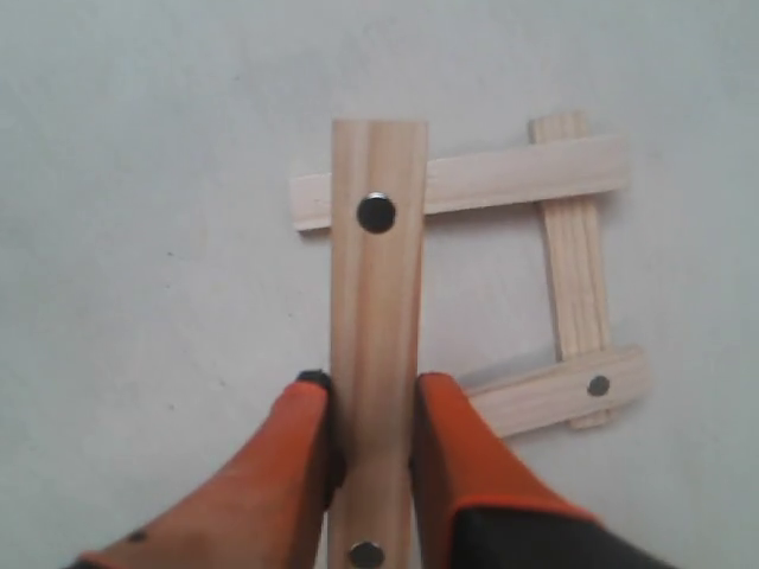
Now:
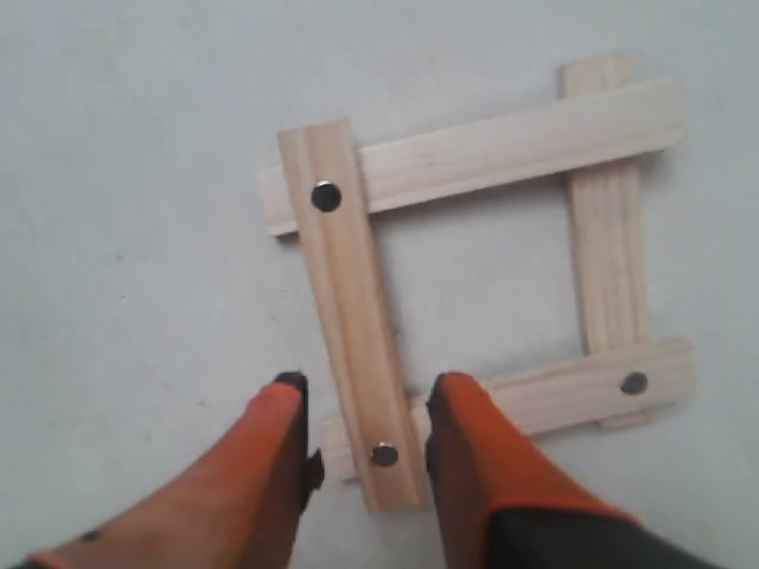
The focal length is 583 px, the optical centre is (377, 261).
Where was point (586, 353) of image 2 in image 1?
[559, 360]
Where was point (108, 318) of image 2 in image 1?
[153, 310]
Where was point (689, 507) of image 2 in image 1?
[649, 506]
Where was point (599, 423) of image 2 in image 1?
[570, 423]
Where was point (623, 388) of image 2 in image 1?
[589, 390]
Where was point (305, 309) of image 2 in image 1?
[319, 310]
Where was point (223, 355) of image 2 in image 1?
[248, 346]
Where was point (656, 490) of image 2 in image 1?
[619, 487]
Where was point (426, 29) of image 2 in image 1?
[429, 83]
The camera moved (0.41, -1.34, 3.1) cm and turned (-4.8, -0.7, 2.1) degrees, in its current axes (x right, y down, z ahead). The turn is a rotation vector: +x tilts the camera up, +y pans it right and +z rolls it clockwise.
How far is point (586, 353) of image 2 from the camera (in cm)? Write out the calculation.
In image 1: (559, 360)
Lens distortion: small
With the camera's turn undone = (559, 360) rotated by (4.8, 0.7, -2.1) degrees = (568, 304)
Parallax in y = 304 - 353 = -49 px
Pixels from centre = 304 - 261 = 43 px
Depth = (focal length * move down - pixels from centre * move ahead) / parallax = (583 * (-1.34) - 43 * 3.1) / (-49) = (-781.22 - 133.3) / (-49) = -914.52 / (-49) = 18.7 cm
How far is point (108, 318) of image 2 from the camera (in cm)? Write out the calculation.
In image 1: (153, 310)
Lens distortion: small
With the camera's turn undone = (153, 310) rotated by (4.8, 0.7, -2.1) degrees = (163, 269)
Parallax in x = 163 - 108 = 55 px
Pixels from centre = 163 - 377 = -214 px
Depth = (focal length * move right - pixels from centre * move ahead) / parallax = (583 * 0.41 - (-214) * 3.1) / 55 = (239.03 - (-663.4)) / 55 = 902.43 / 55 = 16.4 cm
